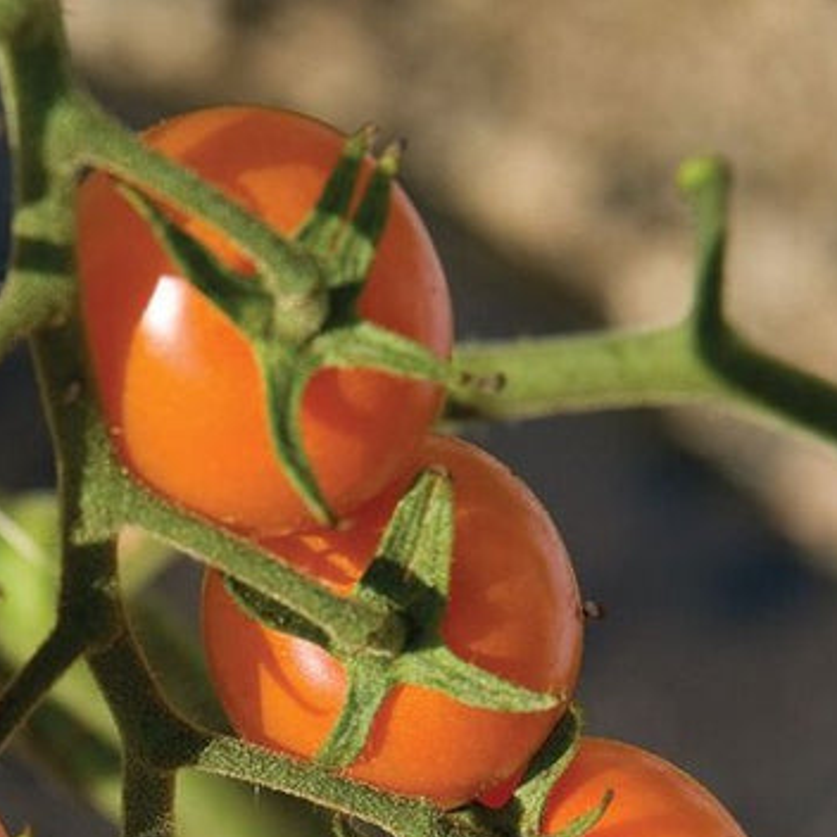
So how far away from us is the tomato calyx at x=305, y=307 in this picture in cm?

24.1 cm.

From where this photo was taken, how far away is the surface at x=343, y=438 in cm?

25.1 cm.

Distance from camera to the surface at x=274, y=334: does it exceed 10 cm?

Yes.

Estimate how far from the lens the surface at x=224, y=412 is. Use cm.

25.0 cm.

How far does the camera sit from the surface at x=86, y=334 in cm?

25.4 cm.

